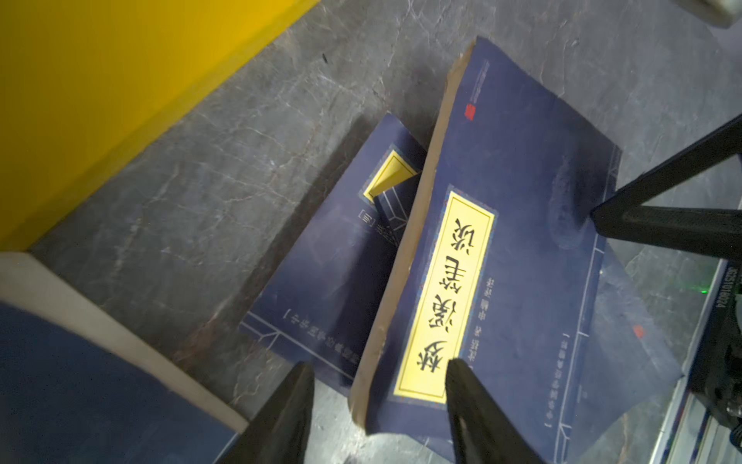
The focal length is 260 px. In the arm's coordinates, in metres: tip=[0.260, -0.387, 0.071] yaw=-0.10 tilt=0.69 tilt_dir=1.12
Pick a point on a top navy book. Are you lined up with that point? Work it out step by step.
Top navy book: pixel (522, 169)
Spot straight below the gripper: (359, 356)
Gap right in the image ≈ 0.090 m
Gap up in the image ≈ 0.088 m
Image right, in the arm's axes = (cos(yaw), sin(yaw)) = (cos(-0.10), sin(-0.10)) = (0.995, -0.100)
Image up, in the arm's axes = (-sin(yaw), cos(yaw)) = (0.100, 0.995)
Move = gap right × image right + gap up × image up = 0.090 × (0.995, -0.100) + 0.088 × (0.100, 0.995) = (0.098, 0.079) m
Goal = tip + move = (0.260, -0.387) + (0.098, 0.079) = (0.358, -0.308) m
Distance to move = √(0.098² + 0.079²) = 0.126 m
Lined up (within 0.02 m)? 0.126 ≥ 0.02, so no
